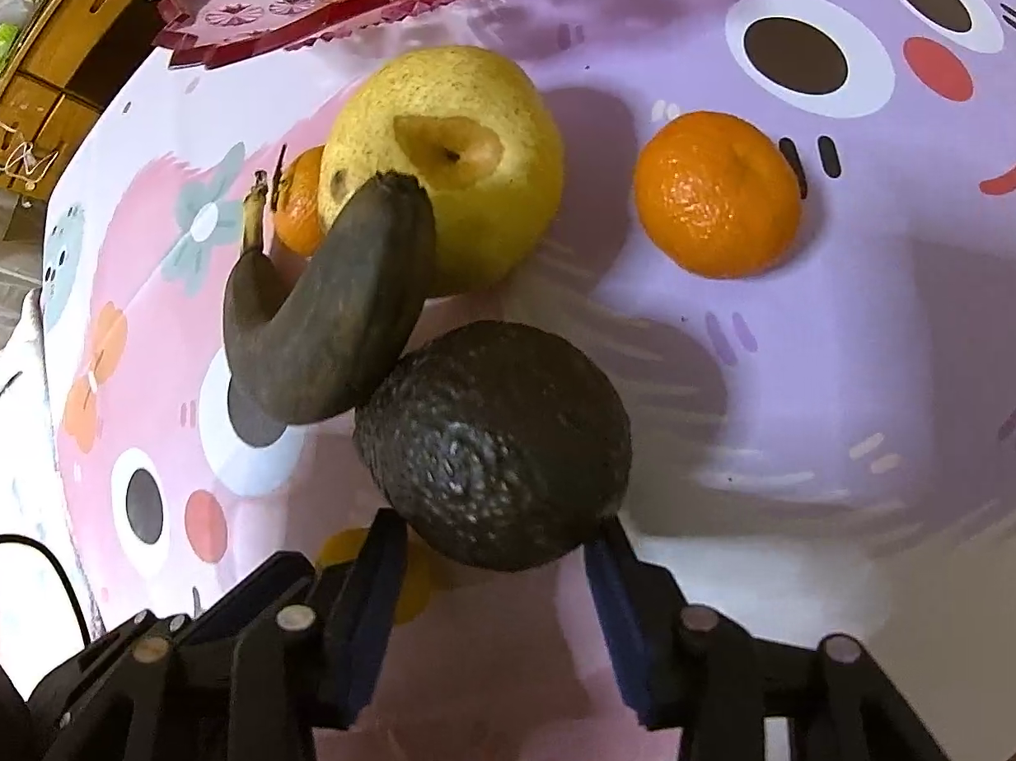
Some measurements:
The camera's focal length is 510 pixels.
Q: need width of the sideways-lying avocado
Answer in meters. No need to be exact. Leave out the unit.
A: 0.05
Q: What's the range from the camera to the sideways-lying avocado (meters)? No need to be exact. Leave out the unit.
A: 0.09
